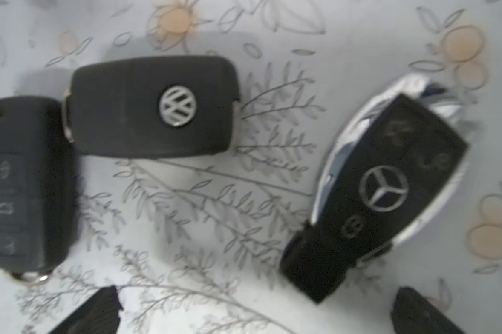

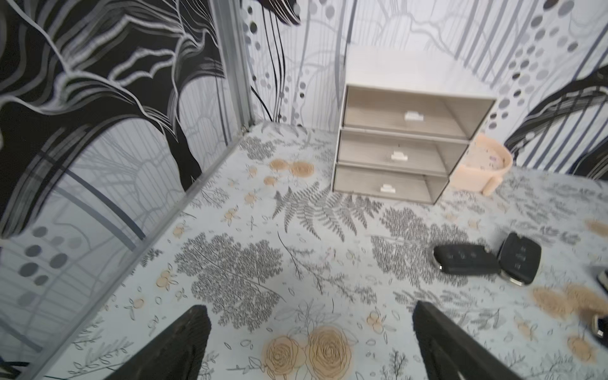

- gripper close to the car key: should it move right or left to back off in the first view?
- right
